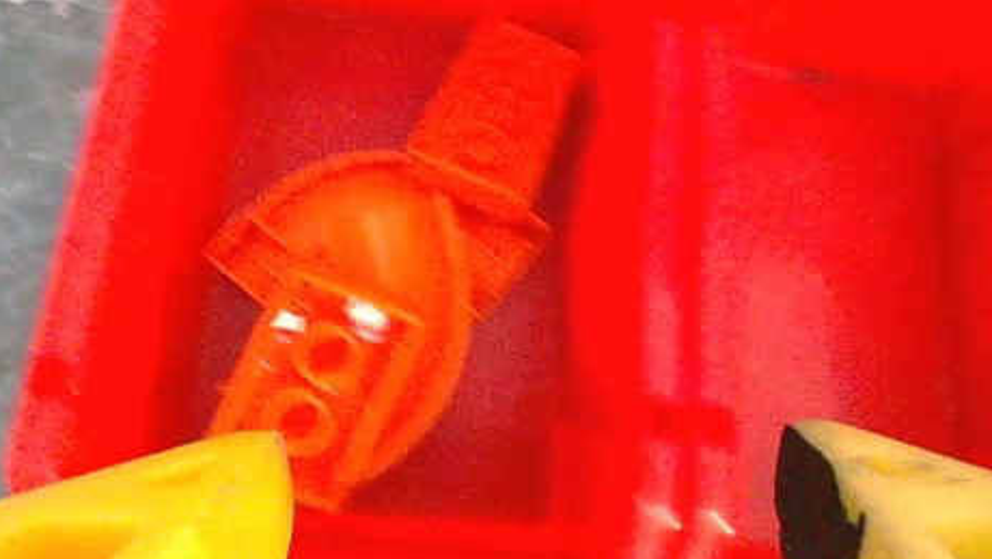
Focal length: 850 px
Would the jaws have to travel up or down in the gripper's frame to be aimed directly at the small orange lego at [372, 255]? down
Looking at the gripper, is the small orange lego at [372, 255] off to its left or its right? left
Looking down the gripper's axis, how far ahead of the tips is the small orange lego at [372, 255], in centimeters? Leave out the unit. 11.1
